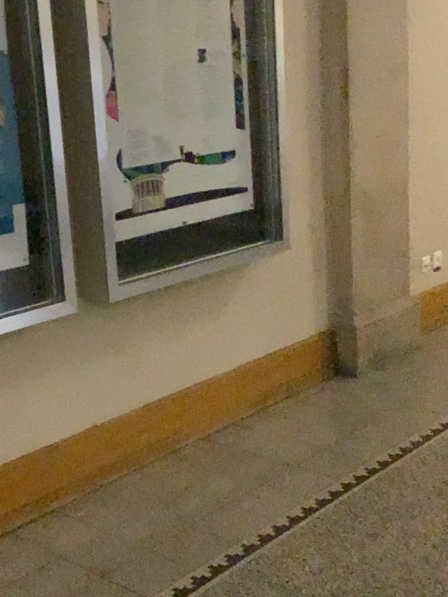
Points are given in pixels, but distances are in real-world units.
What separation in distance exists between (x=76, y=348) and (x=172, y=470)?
62cm

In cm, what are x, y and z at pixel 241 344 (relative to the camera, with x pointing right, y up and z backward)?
(8, -20, -411)

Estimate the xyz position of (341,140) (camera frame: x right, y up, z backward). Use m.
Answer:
(0.55, 0.75, -4.36)

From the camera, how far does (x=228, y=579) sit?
278 centimetres

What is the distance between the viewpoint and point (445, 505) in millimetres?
3175

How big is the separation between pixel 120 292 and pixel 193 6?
1168 mm

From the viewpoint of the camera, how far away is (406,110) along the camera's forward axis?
479 cm

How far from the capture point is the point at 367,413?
159 inches

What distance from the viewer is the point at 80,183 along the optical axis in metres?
3.14

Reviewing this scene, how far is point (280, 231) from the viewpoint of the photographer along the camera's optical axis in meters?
4.10

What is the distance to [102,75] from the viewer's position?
10.5 feet

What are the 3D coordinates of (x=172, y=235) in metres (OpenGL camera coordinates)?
(-0.20, 0.24, -3.58)

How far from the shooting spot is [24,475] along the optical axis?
321 centimetres

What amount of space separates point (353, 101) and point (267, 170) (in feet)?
2.21

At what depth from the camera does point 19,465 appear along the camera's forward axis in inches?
126
